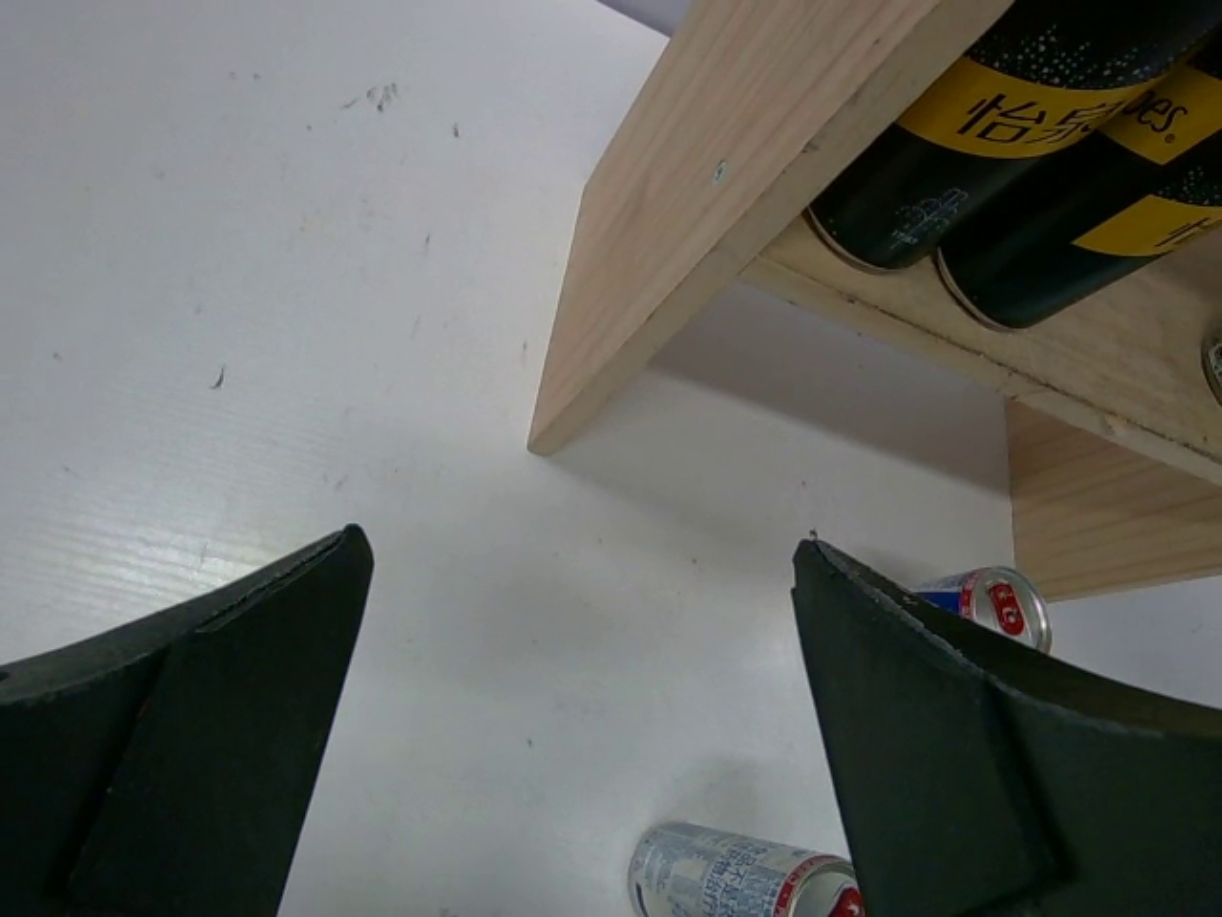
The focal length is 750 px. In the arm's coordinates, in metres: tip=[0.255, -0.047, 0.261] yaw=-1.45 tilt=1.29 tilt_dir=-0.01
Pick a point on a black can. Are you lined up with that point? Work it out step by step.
Black can: at (1058, 65)
Where the gripper would land if lowered vertically: (387, 671)
Offset right in the image ≈ 0.102 m
Offset up in the image ≈ 0.123 m
Image right, in the arm's axes = (cos(yaw), sin(yaw)) = (cos(-1.45), sin(-1.45)) = (0.121, -0.993)
Image up, in the arm's axes = (-sin(yaw), cos(yaw)) = (0.993, 0.121)
Move = offset right × image right + offset up × image up = 0.102 × (0.121, -0.993) + 0.123 × (0.993, 0.121) = (0.134, -0.086) m
Target = tip + move = (0.255, -0.047) + (0.134, -0.086) = (0.389, -0.133) m
Distance to move = √(0.134² + (-0.086)²) = 0.159 m
Lined up (within 0.02 m)? 0.159 ≥ 0.02, so no
